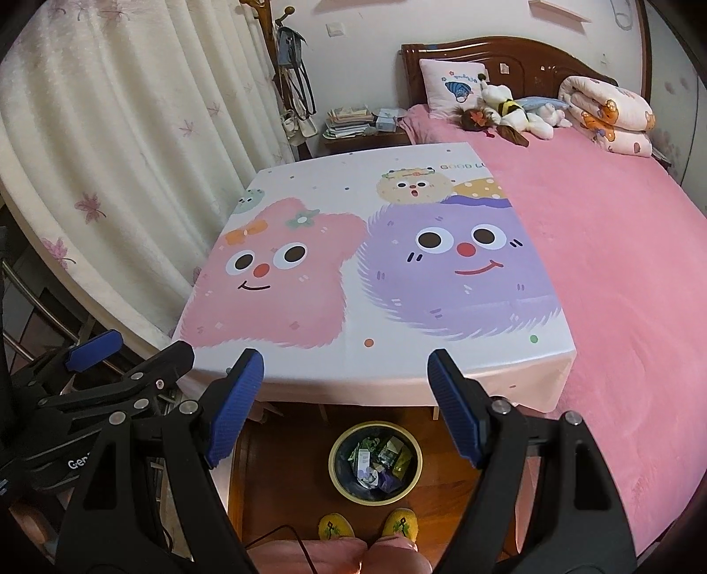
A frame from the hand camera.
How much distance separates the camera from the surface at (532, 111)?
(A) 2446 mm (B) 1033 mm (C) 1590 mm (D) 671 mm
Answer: B
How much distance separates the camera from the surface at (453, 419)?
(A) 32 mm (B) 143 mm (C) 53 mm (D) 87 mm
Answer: D
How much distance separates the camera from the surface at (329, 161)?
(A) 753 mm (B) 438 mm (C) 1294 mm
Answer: A
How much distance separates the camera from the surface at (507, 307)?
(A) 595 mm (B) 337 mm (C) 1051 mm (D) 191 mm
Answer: B
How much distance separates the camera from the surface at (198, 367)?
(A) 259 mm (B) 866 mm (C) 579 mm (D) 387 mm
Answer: D
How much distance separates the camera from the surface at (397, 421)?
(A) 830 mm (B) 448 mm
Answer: A
